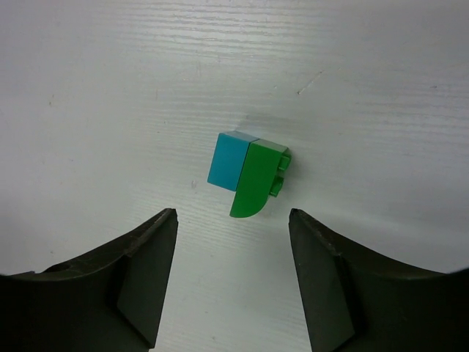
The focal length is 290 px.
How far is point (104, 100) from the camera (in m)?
0.224
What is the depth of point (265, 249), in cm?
20.7
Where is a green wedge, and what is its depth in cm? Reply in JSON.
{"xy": [256, 184], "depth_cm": 16.8}
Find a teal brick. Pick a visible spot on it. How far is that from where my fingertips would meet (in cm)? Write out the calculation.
Where the fingertips would meet: pixel (232, 215), depth: about 14.9 cm
Teal brick: pixel (231, 160), depth: about 16.9 cm
Ahead = object depth - fingertip depth = 16.9 - 14.9 = 2.0 cm
Right of the fingertips: about -0.1 cm
Down from the fingertips: about -2.9 cm
Total distance = sqrt(ahead^2 + right^2 + down^2) = sqrt(2.0^2 + (-0.1)^2 + (-2.9)^2) = 3.5 cm
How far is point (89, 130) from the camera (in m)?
0.233
